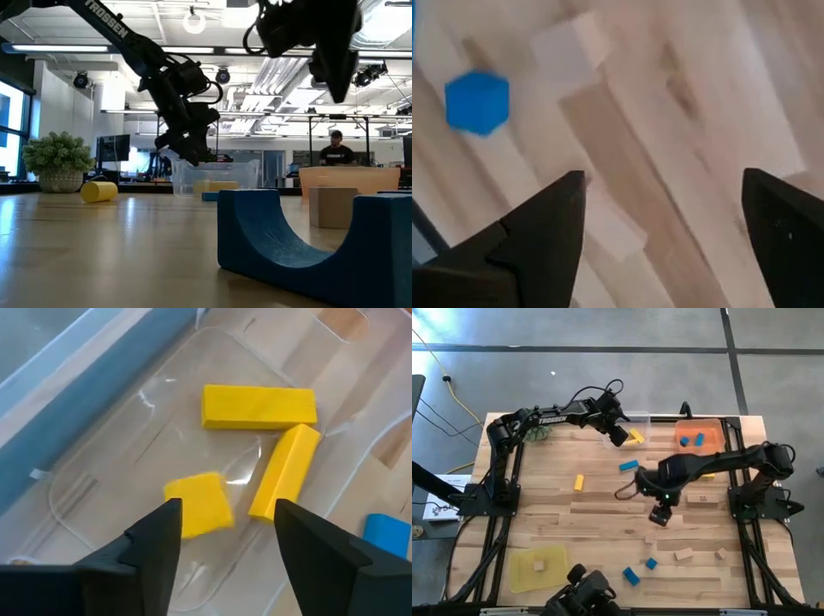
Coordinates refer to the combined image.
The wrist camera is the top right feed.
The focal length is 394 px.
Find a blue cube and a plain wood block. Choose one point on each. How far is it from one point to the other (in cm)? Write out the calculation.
Blue cube: pixel (476, 100), depth ~ 24.7 cm
Plain wood block: pixel (569, 48), depth ~ 21.4 cm
Offset in the image plane ~ 7.0 cm
Depth offset = 24.7 - 21.4 = 3.3 cm
Total distance = sqrt(offset in the image plane**2 + depth offset**2) = sqrt(7.0**2 + 3.3**2) = 7.7 cm
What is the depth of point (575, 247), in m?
0.095
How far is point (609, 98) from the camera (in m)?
0.256
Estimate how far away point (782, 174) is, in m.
0.246
